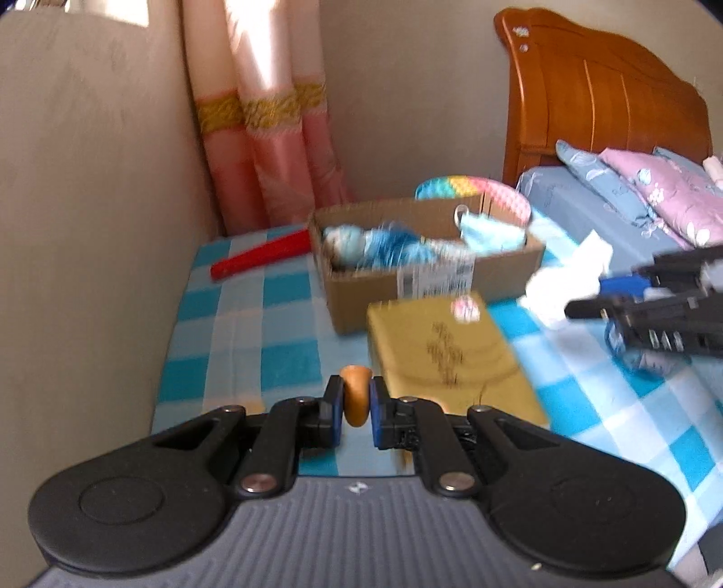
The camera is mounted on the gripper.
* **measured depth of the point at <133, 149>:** 10.7 in
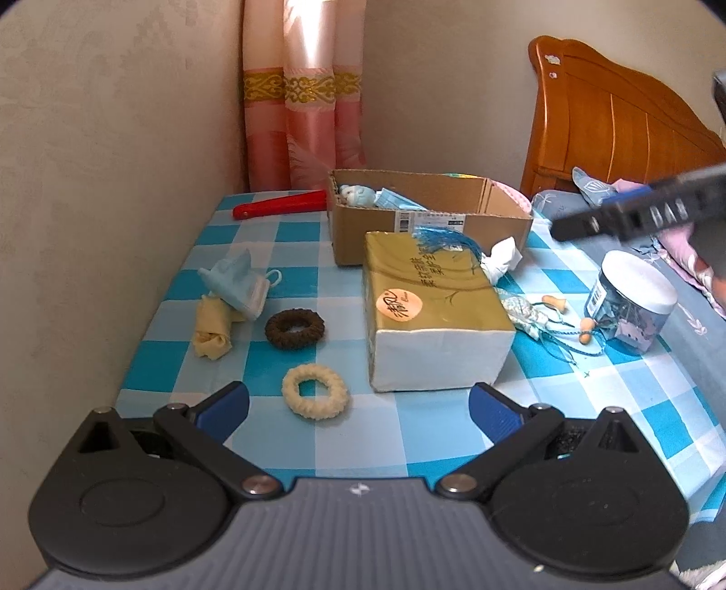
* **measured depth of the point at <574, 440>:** 2.9 in
